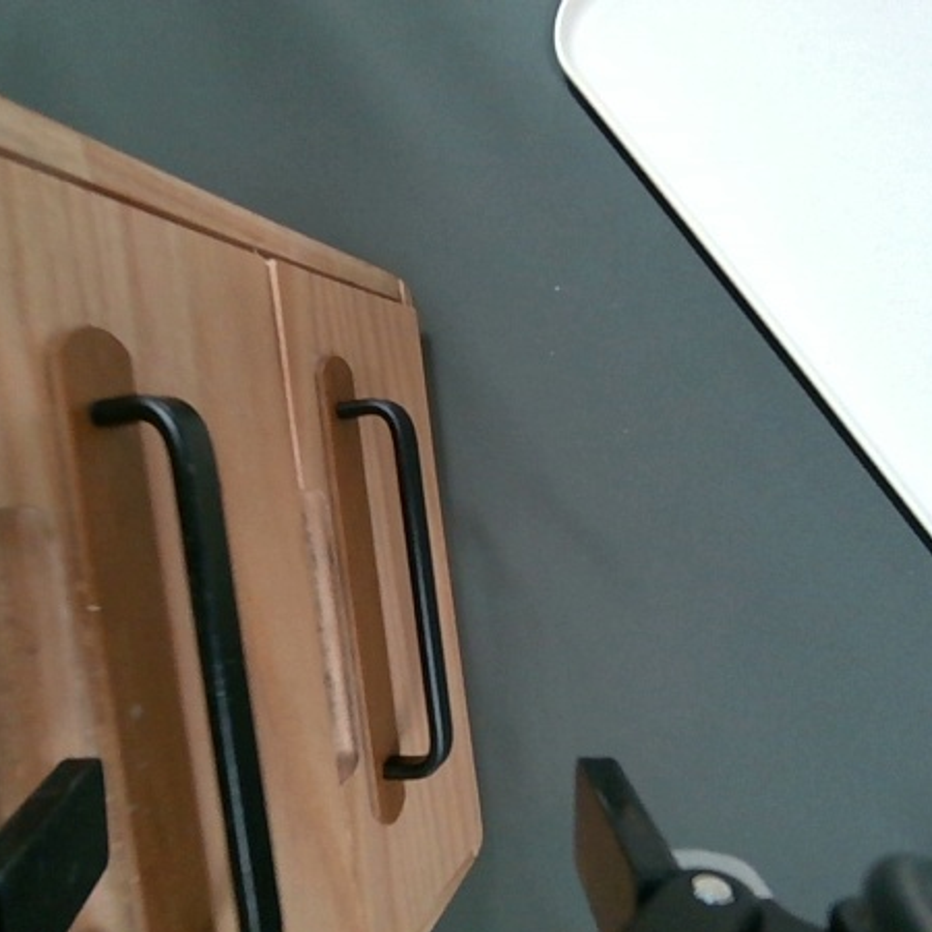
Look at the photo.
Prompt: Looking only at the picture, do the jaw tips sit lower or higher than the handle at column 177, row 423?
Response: In the picture, the jaw tips appear lower than the handle at column 177, row 423.

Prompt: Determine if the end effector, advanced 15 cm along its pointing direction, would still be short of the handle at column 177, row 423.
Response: nope

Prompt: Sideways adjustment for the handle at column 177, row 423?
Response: 45 mm to the left, approximately.

